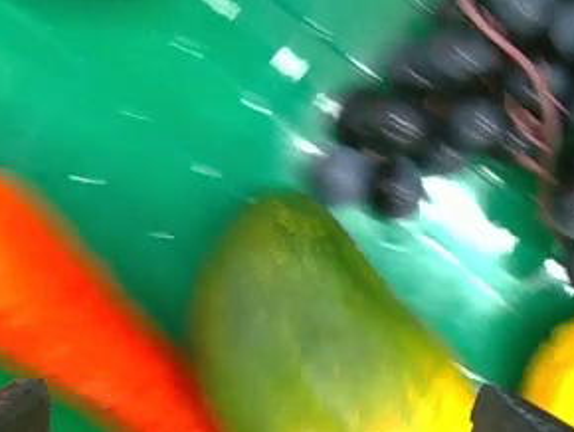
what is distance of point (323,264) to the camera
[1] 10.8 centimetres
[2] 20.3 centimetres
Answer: 2
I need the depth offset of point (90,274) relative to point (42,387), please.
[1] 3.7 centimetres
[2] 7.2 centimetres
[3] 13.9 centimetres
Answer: 2
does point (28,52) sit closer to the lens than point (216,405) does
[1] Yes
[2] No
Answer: 2
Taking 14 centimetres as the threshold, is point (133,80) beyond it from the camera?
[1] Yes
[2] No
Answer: 1
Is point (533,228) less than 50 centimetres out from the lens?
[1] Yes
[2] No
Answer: 1
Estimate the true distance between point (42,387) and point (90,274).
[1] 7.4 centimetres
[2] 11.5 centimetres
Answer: 1
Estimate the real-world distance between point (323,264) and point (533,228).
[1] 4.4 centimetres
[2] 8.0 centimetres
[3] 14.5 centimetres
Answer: 2
